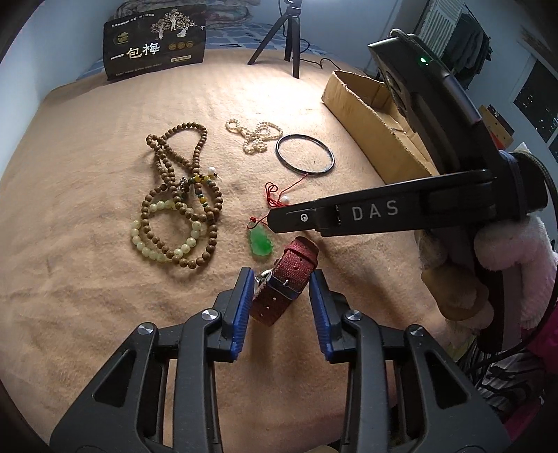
If the screen darkens row by row starting at the bottom, which of the tripod @ (295, 43) or the green pendant @ (260, 244) goes dark first? -> The green pendant.
In a re-render with exponential distance fog, which would show weaker contrast, the green pendant @ (260, 244) or the tripod @ (295, 43)? -> The tripod.
